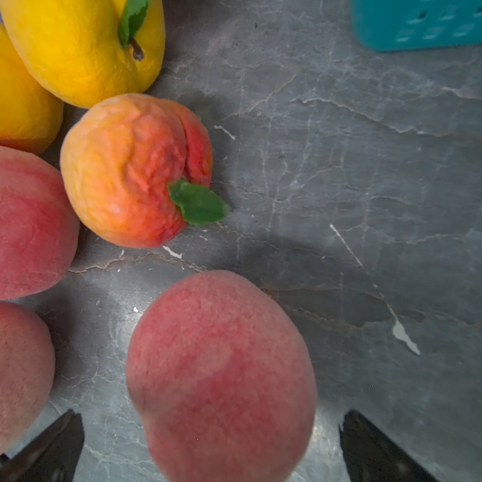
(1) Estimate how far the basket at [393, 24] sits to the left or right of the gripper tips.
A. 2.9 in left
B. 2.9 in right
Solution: B.
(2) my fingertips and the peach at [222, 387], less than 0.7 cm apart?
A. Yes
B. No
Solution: B.
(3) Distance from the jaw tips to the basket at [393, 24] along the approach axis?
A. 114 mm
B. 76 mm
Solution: B.
